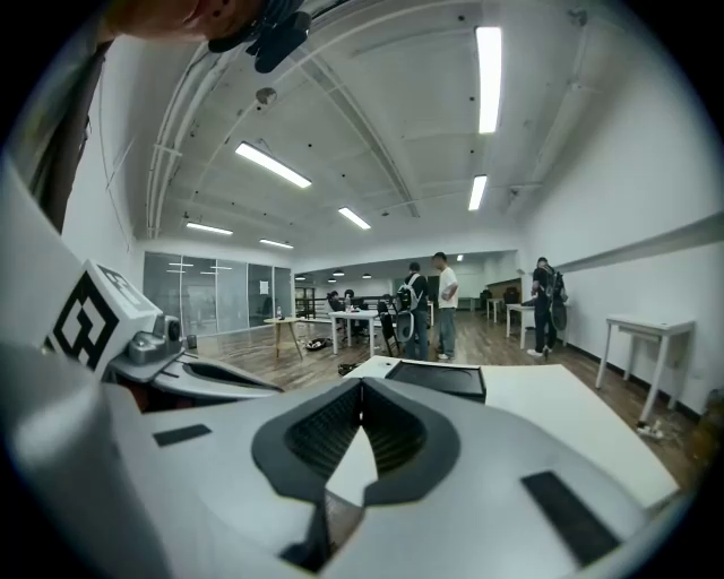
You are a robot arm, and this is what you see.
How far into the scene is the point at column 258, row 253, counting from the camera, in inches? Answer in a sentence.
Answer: From the lens, the point at column 258, row 253 is about 208.8 in away.
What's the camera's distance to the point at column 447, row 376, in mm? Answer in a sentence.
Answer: The point at column 447, row 376 appears at a camera distance of 392 mm.
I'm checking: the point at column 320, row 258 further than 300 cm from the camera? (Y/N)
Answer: Y
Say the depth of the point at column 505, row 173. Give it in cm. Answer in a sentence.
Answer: The camera sees the point at column 505, row 173 at a depth of 223.0 cm.
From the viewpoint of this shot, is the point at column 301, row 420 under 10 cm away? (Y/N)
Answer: Y
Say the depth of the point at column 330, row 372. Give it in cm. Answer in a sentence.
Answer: In this image, the depth of the point at column 330, row 372 is roughly 220.1 cm.
